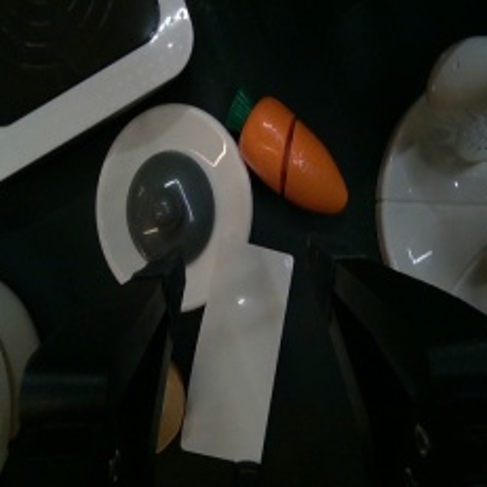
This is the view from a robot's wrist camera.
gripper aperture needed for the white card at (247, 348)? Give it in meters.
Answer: 0.052
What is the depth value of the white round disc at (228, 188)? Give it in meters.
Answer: 0.214
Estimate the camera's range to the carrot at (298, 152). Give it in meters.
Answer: 0.199
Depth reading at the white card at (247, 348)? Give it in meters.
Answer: 0.217
